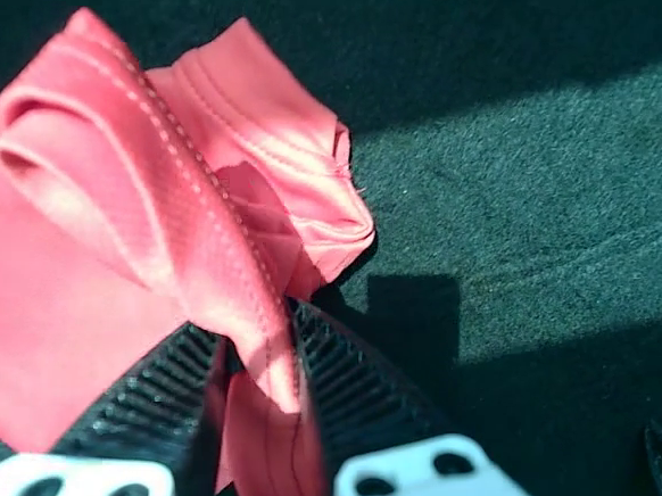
Query: Which is closer to where the photo was taken from, the point at (585, 354) or the point at (322, 153)? Answer in a sentence.
Result: In the depth comparison of the point at (585, 354) and the point at (322, 153), the closer one is the point at (322, 153).
Query: Which is closer to where the photo was taken from, the point at (198, 117) or the point at (361, 150)? Answer in a sentence.
Result: In the depth comparison of the point at (198, 117) and the point at (361, 150), the closer one is the point at (198, 117).
Query: Which is closer to where the photo was taken from, the point at (498, 239) or the point at (346, 216)? Answer in a sentence.
Result: In the depth comparison of the point at (498, 239) and the point at (346, 216), the closer one is the point at (346, 216).
Query: Tell me how far into the scene the point at (610, 357) sits, measured from the camera. Measure in cm. Answer in a sentence.
Result: In camera coordinates, the point at (610, 357) has a depth of 20.6 cm.
